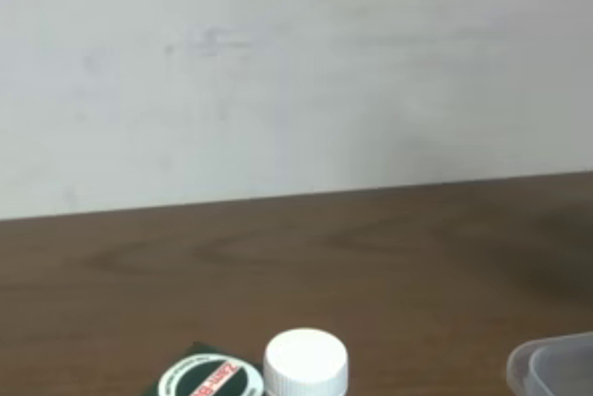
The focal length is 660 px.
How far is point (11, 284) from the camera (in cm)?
50.2
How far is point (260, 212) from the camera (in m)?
0.603
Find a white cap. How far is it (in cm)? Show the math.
Pixel: (304, 362)
Edges: (264, 374), (346, 374)
Size in pixels = 346 - 264 = 82 px
Real size ≈ 2.8 cm
Depth = focal length × real size / size in pixels = 660 × 2.8 / 82 = 22.5 cm
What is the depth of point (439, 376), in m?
0.393
